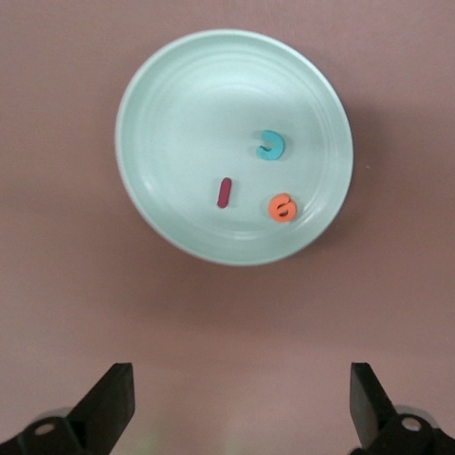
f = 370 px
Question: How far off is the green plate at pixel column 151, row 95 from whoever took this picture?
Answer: The green plate at pixel column 151, row 95 sits about 29.6 cm away.

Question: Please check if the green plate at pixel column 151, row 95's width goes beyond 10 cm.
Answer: Yep.

